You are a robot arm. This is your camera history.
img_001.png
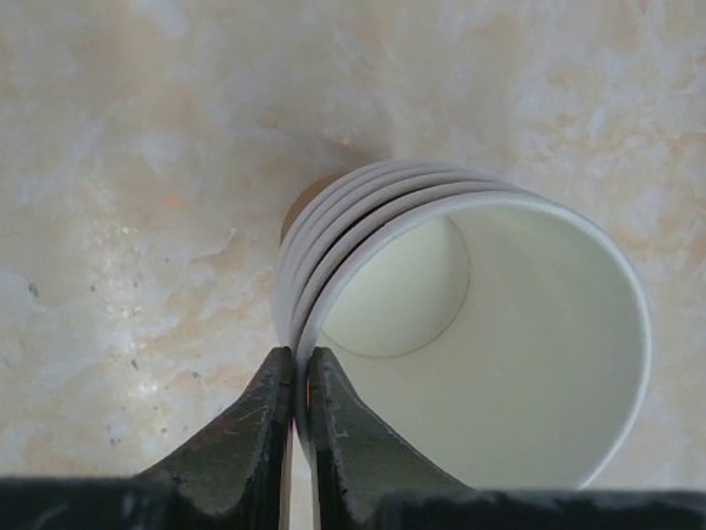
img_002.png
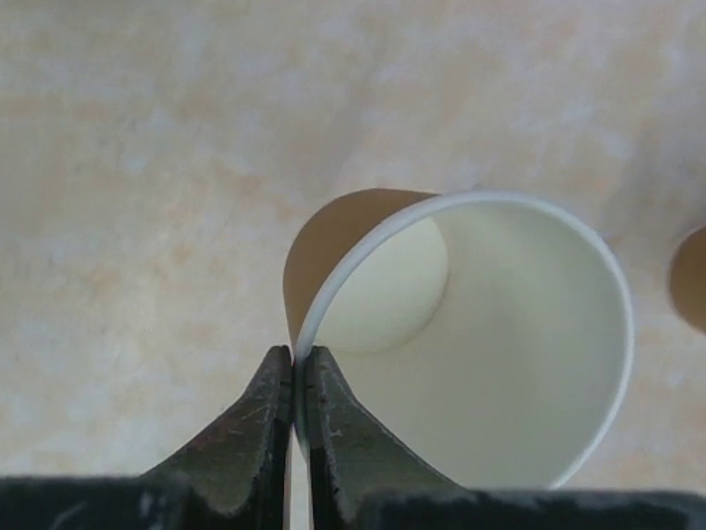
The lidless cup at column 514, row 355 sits 201 millimeters from the camera.
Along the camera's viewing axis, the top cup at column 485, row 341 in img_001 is 212 millimeters out.
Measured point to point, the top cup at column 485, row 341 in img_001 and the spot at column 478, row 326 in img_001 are 7 millimeters apart.
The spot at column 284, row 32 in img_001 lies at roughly 270 millimeters from the camera.
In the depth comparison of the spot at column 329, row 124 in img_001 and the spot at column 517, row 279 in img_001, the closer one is the spot at column 517, row 279 in img_001.
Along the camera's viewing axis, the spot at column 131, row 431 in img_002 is 354 millimeters out.
